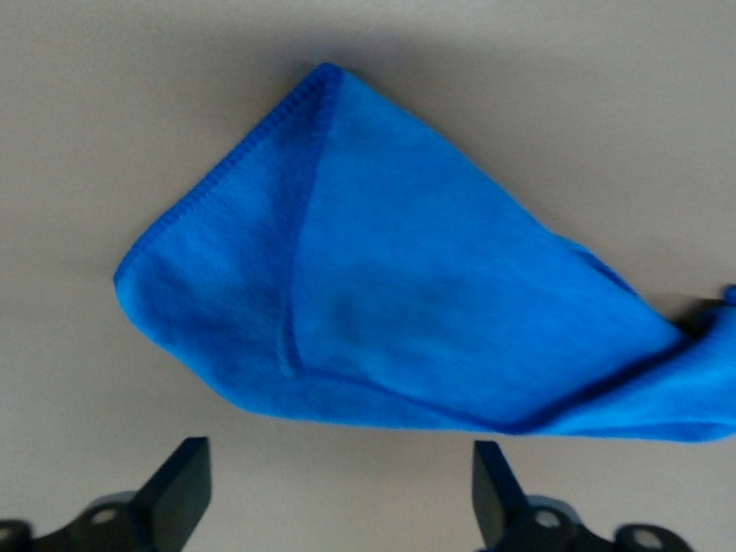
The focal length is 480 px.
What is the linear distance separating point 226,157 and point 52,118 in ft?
0.22

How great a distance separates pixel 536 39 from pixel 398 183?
0.238 feet

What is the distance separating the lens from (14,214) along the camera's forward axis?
207 mm

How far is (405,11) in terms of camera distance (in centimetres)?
16.8

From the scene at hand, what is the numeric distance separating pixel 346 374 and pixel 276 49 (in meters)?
0.15

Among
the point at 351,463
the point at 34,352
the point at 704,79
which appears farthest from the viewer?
the point at 351,463

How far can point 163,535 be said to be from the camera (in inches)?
4.64

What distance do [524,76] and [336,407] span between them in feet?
0.58

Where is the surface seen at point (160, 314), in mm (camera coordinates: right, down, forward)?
(-97, 18, 223)

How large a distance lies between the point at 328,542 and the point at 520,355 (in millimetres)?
193

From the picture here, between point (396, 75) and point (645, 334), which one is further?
point (645, 334)

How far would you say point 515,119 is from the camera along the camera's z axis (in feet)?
0.61

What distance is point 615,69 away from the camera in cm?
17.5

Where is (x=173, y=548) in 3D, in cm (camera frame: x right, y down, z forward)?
(-5.1, 7.2, 12.4)

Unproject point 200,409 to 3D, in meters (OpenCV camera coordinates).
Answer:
(-0.092, 0.073, 0.260)

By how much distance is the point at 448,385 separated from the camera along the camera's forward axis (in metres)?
0.24

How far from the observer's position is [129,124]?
18.8cm

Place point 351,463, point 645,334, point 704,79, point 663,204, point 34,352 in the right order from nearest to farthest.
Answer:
1. point 704,79
2. point 663,204
3. point 645,334
4. point 34,352
5. point 351,463

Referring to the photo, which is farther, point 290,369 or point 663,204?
point 290,369

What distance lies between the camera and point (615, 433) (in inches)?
9.90

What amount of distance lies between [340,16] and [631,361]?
202 mm

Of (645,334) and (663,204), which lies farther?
(645,334)

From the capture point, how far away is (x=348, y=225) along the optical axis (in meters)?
0.20
